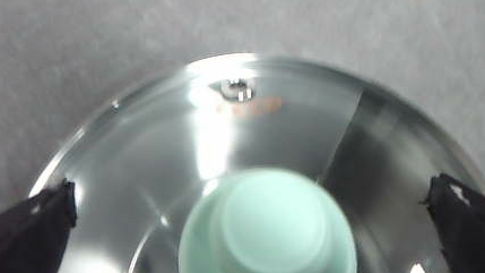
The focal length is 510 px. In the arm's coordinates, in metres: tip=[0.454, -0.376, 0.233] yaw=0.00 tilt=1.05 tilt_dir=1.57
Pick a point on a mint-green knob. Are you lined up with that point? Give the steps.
Mint-green knob: pixel (269, 253)
Where the gripper would land if lowered vertically: (258, 205)
Error right in the image ≈ 0.003 m
Error up in the image ≈ -0.010 m
Image right, in the arm's axes = (cos(yaw), sin(yaw)) = (cos(0.00), sin(0.00)) = (1.000, 0.000)
Image up, in the arm's axes = (-sin(yaw), cos(yaw)) = (0.000, 1.000)
Move = error right × image right + error up × image up = 0.003 × (1.000, 0.000) + (-0.010) × (0.000, 1.000) = (0.003, -0.010) m
Target = tip + move = (0.454, -0.376) + (0.003, -0.010) = (0.457, -0.386) m
Length of the move = √(0.003² + (-0.010)²) = 0.010 m
Lined up (within 0.02 m)? 0.010 < 0.02, so yes
